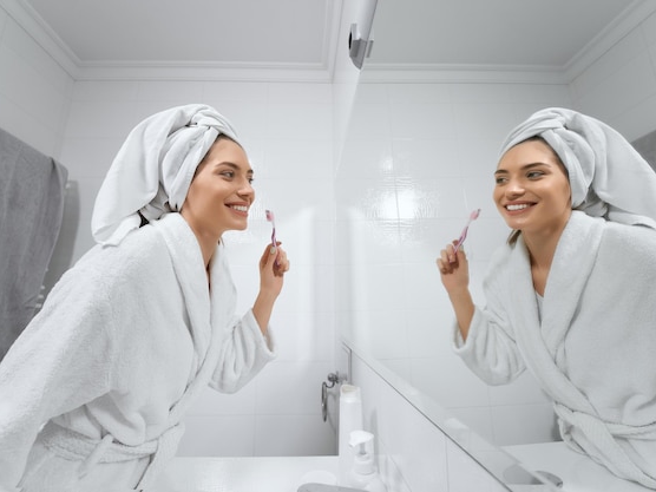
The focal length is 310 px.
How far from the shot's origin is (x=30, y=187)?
129 cm

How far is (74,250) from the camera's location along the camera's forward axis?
1.50 m

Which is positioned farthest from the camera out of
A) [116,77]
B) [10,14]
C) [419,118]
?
[116,77]

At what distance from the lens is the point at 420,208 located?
504 mm

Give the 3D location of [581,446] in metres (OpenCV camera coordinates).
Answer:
(0.18, 0.14, 0.22)

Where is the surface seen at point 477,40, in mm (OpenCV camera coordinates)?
(170, -235, 363)

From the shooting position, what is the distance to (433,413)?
447 millimetres

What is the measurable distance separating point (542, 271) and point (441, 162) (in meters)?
0.21

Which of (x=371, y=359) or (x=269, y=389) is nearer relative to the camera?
(x=371, y=359)

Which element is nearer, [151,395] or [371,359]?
[151,395]

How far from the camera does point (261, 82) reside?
1732 millimetres

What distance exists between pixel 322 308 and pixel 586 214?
137cm

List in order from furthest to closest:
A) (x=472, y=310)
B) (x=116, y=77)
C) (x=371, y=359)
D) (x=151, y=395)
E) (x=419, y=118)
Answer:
(x=116, y=77) → (x=371, y=359) → (x=151, y=395) → (x=419, y=118) → (x=472, y=310)

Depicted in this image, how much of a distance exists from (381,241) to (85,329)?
58 cm

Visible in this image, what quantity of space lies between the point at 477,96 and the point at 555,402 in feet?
1.00

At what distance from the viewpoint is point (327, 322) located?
152cm

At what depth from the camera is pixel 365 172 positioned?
0.90m

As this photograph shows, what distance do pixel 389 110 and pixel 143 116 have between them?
5.15 ft

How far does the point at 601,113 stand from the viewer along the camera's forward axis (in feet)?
0.69

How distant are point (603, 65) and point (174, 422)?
90cm

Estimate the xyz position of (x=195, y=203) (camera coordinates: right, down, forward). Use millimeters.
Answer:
(-320, -102, 738)

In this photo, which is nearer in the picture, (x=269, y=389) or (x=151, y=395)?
(x=151, y=395)

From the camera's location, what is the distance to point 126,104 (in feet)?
5.48
